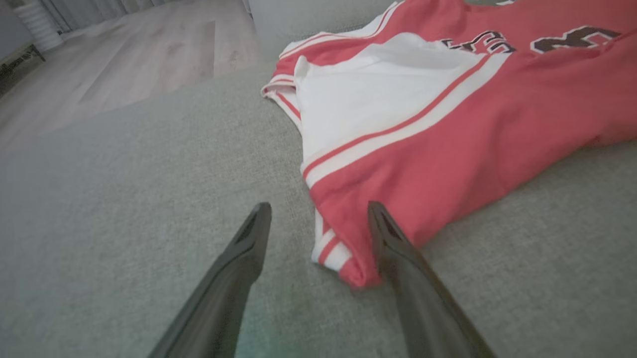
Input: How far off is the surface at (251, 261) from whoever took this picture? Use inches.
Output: Roughly 3.0 inches
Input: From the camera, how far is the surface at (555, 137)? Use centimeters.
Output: Roughly 10.9 centimeters
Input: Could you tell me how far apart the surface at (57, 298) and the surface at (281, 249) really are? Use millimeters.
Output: Roughly 111 millimeters
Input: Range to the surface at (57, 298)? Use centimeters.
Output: Roughly 10.8 centimeters
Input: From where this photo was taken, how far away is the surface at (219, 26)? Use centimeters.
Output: Roughly 164.9 centimeters
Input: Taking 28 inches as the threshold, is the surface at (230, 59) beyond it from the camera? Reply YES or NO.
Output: YES
